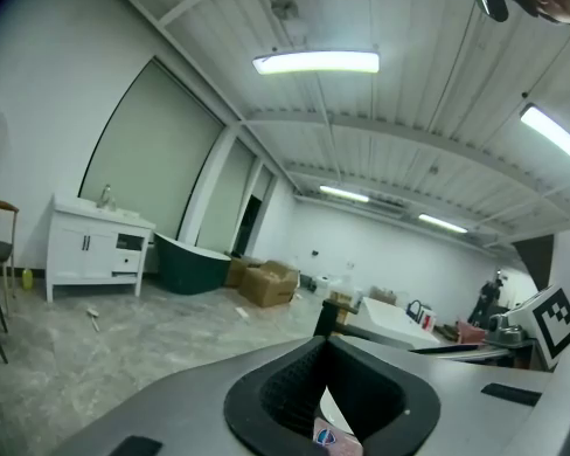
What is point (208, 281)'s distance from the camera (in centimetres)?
246.5

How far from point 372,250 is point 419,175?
2392 mm

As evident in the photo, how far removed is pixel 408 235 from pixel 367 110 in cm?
354.8

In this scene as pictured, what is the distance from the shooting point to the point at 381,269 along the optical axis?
4146 millimetres

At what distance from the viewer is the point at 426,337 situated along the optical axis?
4.077 ft

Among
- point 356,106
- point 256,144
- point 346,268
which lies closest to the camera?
point 356,106

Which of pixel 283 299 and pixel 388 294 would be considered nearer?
pixel 283 299

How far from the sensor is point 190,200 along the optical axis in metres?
2.836

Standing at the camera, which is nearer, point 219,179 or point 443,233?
point 219,179

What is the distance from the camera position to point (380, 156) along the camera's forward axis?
8.714 feet

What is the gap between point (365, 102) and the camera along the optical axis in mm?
1814

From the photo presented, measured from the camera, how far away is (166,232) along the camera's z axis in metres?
2.529

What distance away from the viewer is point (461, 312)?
294.0cm

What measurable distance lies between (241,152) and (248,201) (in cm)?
101.2

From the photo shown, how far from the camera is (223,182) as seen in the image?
3314 mm

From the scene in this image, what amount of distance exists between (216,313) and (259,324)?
53.8 cm

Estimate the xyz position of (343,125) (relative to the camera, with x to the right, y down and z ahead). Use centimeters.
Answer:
(72.9, -139.3, 214.7)

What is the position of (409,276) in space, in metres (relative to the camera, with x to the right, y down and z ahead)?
(3.252, 1.237, 3.802)

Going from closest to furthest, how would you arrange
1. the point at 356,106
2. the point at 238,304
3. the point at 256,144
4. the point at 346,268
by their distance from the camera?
the point at 356,106, the point at 238,304, the point at 256,144, the point at 346,268

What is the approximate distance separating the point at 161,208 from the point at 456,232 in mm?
6379

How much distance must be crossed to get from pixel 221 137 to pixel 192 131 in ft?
1.814

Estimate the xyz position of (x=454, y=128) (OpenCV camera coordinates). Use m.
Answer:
(1.886, -1.278, 1.371)

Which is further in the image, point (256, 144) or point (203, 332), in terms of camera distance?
point (256, 144)
